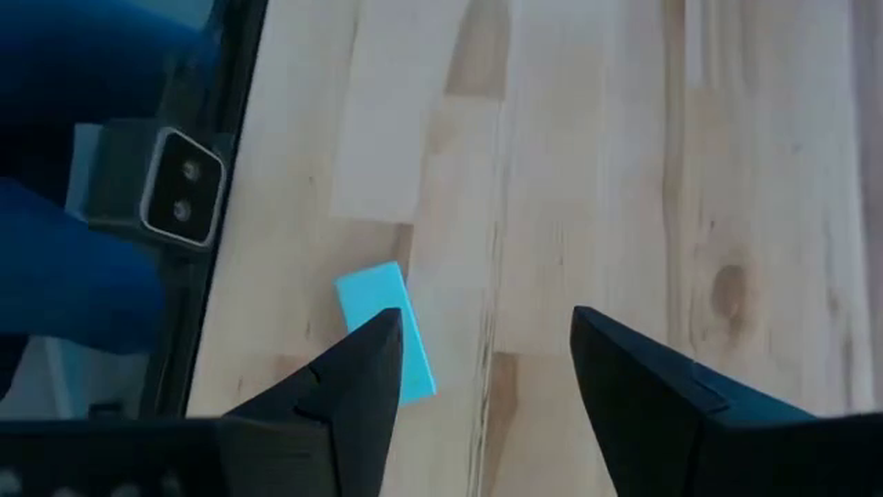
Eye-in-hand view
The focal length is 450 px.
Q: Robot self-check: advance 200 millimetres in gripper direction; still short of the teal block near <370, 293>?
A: no
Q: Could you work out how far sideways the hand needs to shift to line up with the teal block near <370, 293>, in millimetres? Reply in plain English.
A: The lateral move that lines the hand up with the teal block near <370, 293> is 47 millimetres to the left.
